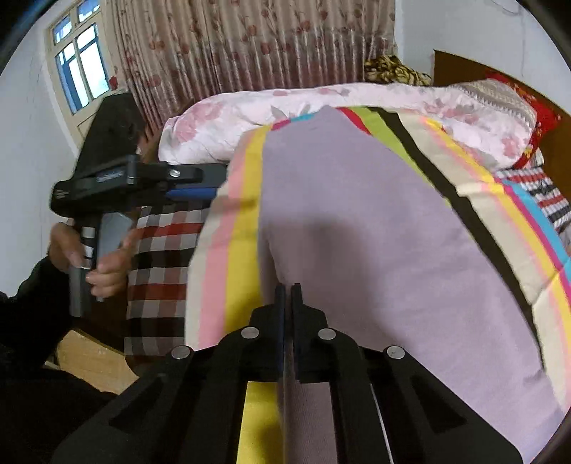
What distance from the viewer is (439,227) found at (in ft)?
0.587

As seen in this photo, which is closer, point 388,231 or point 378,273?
point 378,273

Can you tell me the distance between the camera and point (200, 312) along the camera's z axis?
0.559 ft

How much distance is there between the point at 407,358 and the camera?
0.208 feet

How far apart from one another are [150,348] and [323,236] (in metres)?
0.391

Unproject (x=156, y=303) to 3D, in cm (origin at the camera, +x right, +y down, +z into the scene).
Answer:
(-26.4, 13.6, 37.8)

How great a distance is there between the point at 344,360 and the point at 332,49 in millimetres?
2063

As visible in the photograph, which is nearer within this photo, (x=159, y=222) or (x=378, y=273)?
(x=378, y=273)

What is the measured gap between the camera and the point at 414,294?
0.146 m

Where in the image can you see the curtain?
(249, 46)

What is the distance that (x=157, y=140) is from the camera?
0.708 m

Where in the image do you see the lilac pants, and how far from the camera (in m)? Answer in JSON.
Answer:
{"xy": [357, 228], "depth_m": 0.191}

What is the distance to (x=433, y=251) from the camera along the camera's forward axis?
6.51 inches

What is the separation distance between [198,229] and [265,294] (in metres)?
0.371

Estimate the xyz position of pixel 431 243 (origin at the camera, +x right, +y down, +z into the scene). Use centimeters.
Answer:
(13.1, 0.6, 17.0)

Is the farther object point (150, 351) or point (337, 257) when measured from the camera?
point (150, 351)

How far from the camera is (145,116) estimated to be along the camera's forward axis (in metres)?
1.429

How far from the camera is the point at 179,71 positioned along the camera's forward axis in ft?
4.096

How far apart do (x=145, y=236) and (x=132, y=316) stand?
211 millimetres
